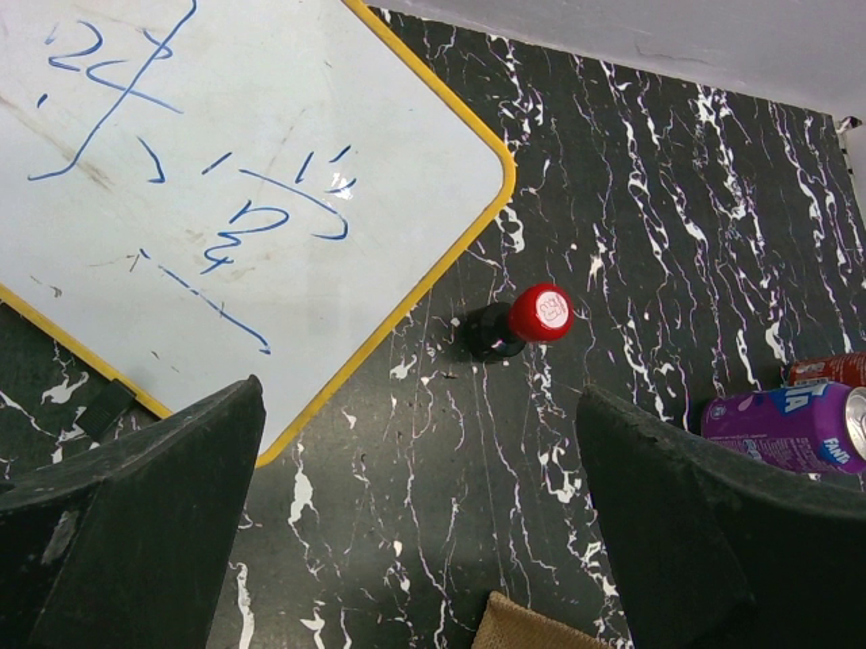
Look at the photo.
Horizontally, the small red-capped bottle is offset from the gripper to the right.
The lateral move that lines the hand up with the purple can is 26.9 centimeters right.
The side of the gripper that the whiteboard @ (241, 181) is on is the left.
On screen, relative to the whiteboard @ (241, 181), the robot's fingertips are lower.
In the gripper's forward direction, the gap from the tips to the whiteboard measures 12.6 centimeters.
